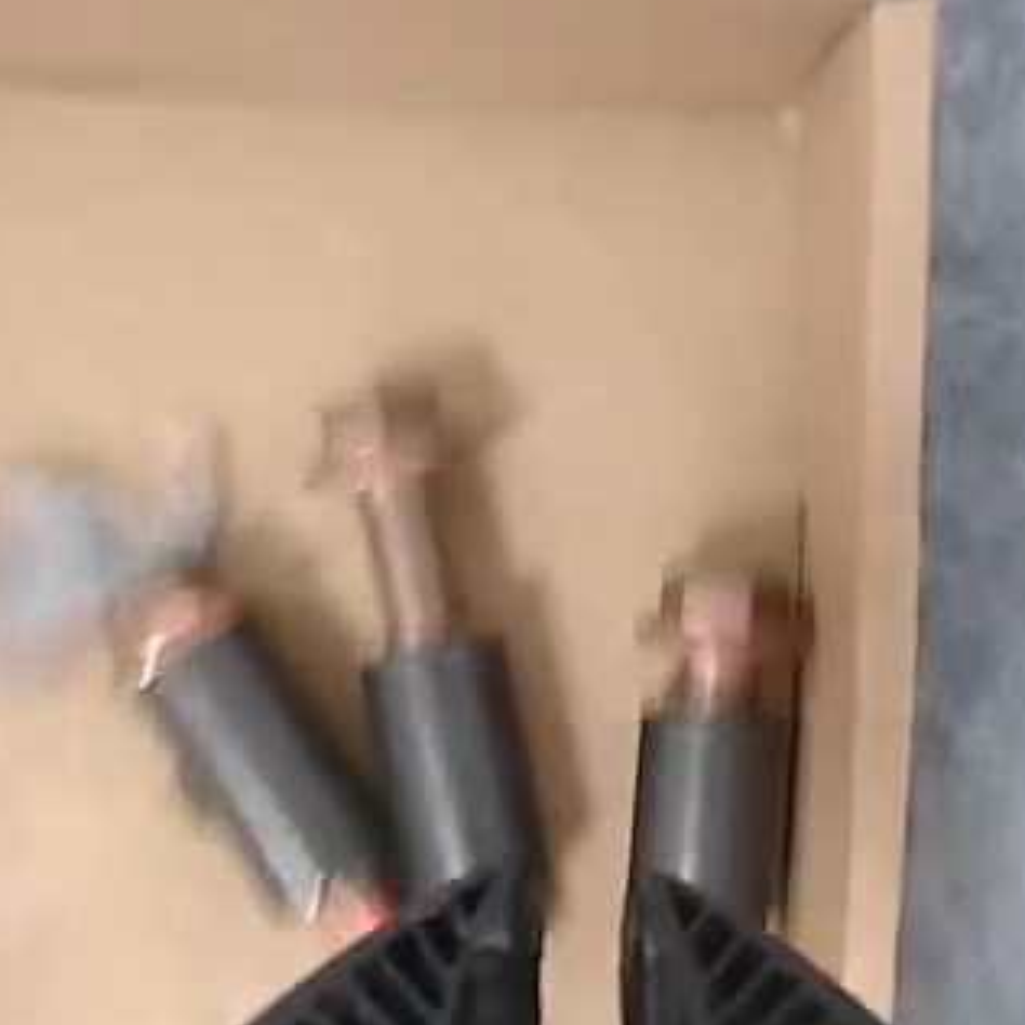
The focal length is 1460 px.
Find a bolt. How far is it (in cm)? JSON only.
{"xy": [381, 442], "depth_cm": 19.0}
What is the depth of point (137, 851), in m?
0.199
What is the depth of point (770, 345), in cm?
19.5
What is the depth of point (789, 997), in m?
0.111
